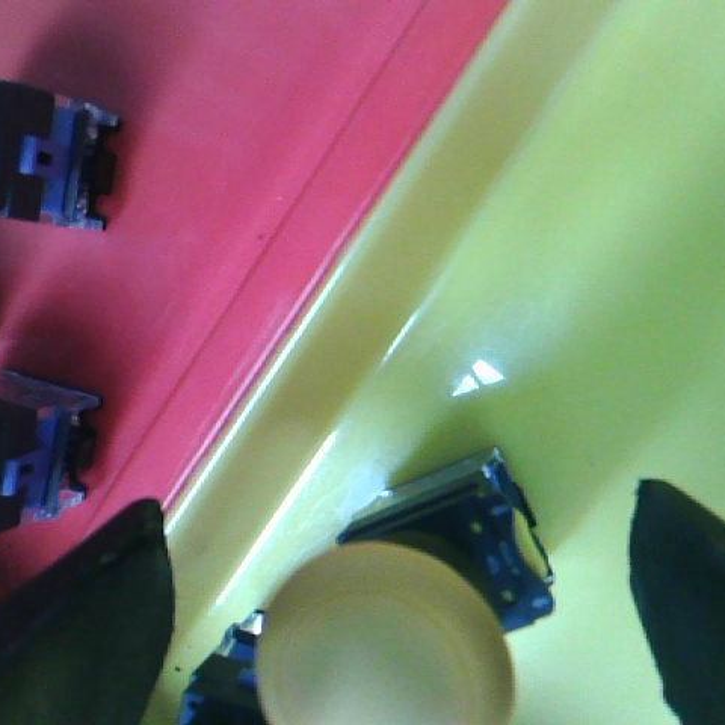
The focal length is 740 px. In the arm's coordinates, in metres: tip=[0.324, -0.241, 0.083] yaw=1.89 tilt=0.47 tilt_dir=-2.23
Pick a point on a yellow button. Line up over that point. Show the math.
Yellow button: pixel (390, 642)
Going straight down, the gripper lands at: (406, 547)
Gap right in the picture ~ 0.004 m
Gap up in the picture ~ -0.007 m
Picture right, in the arm's axes = (cos(yaw), sin(yaw)) = (cos(1.89), sin(1.89)) = (-0.314, 0.949)
Picture up, in the arm's axes = (-sin(yaw), cos(yaw)) = (-0.949, -0.314)
Move = gap right * picture right + gap up * picture up = 0.004 * (-0.314, 0.949) + (-0.007) * (-0.949, -0.314) = (0.005, 0.006) m
Target = tip + move = (0.324, -0.241) + (0.005, 0.006) = (0.329, -0.235) m
Distance to move = sqrt(0.005**2 + 0.006**2) = 0.008 m
Lined up to begin with (within 0.02 m)? 0.008 < 0.02, so yes
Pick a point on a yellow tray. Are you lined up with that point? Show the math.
Yellow tray: pixel (669, 257)
Going straight down, the gripper lands at: (406, 547)
Gap right in the picture ~ 0.045 m
Gap up in the picture ~ 0.051 m
Picture right, in the arm's axes = (cos(yaw), sin(yaw)) = (cos(1.89), sin(1.89)) = (-0.314, 0.949)
Picture up, in the arm's axes = (-sin(yaw), cos(yaw)) = (-0.949, -0.314)
Move = gap right * picture right + gap up * picture up = 0.045 * (-0.314, 0.949) + 0.051 * (-0.949, -0.314) = (-0.063, 0.027) m
Target = tip + move = (0.324, -0.241) + (-0.063, 0.027) = (0.261, -0.214) m
Distance to move = sqrt((-0.063)**2 + 0.027**2) = 0.069 m
Lined up (within 0.02 m)? 0.069 >= 0.02, so no
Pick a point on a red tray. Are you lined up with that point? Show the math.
Red tray: pixel (233, 136)
Going straight down, the gripper lands at: (406, 547)
Gap right in the picture ~ -0.054 m
Gap up in the picture ~ 0.086 m
Picture right, in the arm's axes = (cos(yaw), sin(yaw)) = (cos(1.89), sin(1.89)) = (-0.314, 0.949)
Picture up, in the arm's axes = (-sin(yaw), cos(yaw)) = (-0.949, -0.314)
Move = gap right * picture right + gap up * picture up = -0.054 * (-0.314, 0.949) + 0.086 * (-0.949, -0.314) = (-0.065, -0.078) m
Target = tip + move = (0.324, -0.241) + (-0.065, -0.078) = (0.259, -0.319) m
Distance to move = sqrt((-0.065)**2 + (-0.078)**2) = 0.102 m
Lined up (within 0.02 m)? 0.102 >= 0.02, so no
